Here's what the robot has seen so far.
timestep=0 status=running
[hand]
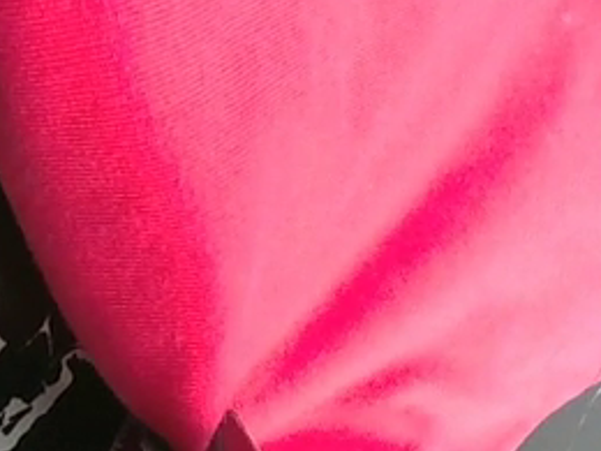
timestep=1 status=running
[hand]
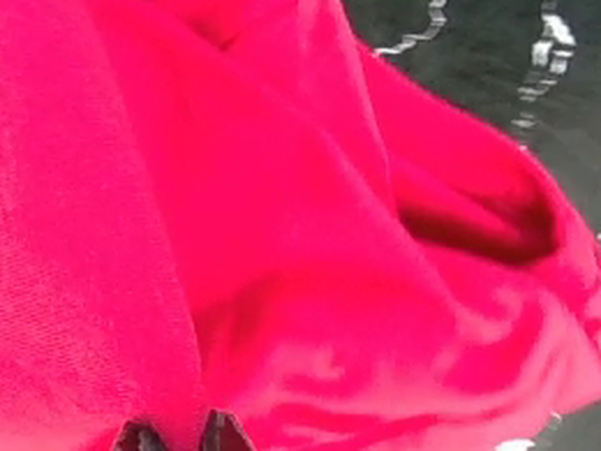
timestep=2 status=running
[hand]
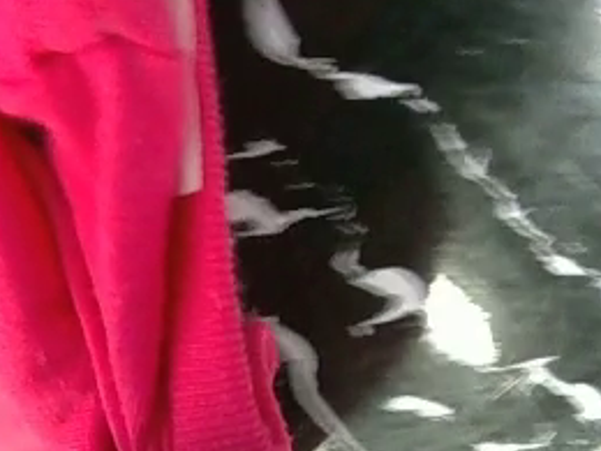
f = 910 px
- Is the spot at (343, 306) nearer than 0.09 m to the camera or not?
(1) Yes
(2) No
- (2) No
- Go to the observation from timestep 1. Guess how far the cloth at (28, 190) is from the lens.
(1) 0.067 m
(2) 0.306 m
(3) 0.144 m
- (3) 0.144 m
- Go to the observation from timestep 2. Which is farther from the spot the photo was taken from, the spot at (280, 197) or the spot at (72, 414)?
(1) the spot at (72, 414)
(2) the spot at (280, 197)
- (2) the spot at (280, 197)
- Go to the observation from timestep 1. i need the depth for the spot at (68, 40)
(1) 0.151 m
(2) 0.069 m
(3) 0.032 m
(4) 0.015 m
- (1) 0.151 m
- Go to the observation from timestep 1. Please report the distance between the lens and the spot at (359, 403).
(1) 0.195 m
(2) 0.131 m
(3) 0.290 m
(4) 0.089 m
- (1) 0.195 m
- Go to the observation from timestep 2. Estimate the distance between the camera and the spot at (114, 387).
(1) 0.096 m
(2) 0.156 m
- (1) 0.096 m
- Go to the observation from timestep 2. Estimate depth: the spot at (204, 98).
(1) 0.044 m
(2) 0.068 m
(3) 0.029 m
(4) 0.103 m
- (4) 0.103 m
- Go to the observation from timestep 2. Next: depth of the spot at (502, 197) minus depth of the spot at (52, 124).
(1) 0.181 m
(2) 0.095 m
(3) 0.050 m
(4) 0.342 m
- (3) 0.050 m
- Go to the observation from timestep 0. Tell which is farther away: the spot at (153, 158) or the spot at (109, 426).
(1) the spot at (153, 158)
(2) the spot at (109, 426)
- (2) the spot at (109, 426)
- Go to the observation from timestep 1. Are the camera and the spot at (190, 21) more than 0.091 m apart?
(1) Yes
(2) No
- (1) Yes
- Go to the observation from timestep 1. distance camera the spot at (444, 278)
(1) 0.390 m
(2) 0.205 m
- (2) 0.205 m
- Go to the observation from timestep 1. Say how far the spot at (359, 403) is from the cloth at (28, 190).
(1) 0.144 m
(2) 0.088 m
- (2) 0.088 m
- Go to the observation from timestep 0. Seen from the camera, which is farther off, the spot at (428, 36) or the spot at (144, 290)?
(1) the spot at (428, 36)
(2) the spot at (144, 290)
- (1) the spot at (428, 36)
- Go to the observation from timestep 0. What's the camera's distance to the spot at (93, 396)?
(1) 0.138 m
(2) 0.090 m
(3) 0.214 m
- (1) 0.138 m
